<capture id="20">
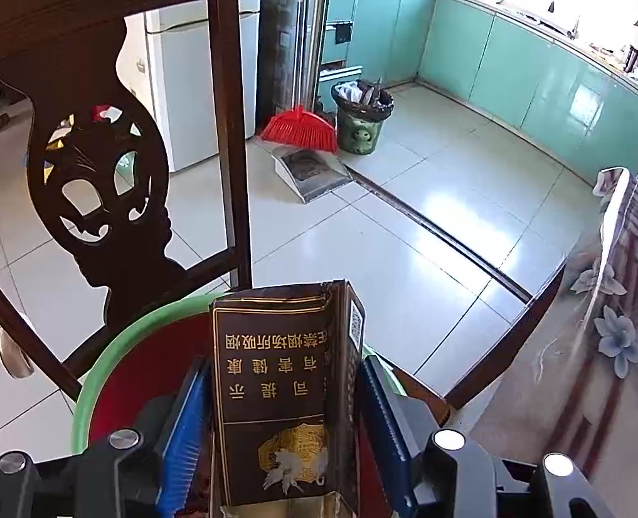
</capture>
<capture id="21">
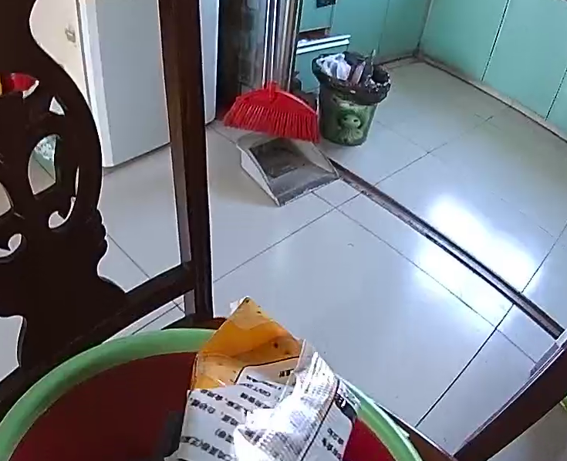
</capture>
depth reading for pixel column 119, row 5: 46 inches
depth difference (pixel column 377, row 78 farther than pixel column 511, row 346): 19 inches
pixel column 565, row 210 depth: 66 inches
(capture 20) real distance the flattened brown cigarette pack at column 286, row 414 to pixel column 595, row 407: 9 inches
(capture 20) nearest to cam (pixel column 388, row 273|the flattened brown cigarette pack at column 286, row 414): the flattened brown cigarette pack at column 286, row 414
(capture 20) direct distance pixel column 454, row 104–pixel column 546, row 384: 102 inches
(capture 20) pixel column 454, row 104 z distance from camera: 94 inches
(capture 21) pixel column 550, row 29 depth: 78 inches
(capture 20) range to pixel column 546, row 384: 8 inches
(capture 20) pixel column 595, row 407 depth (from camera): 8 inches
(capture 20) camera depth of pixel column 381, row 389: 4 inches
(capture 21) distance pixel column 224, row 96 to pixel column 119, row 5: 24 inches
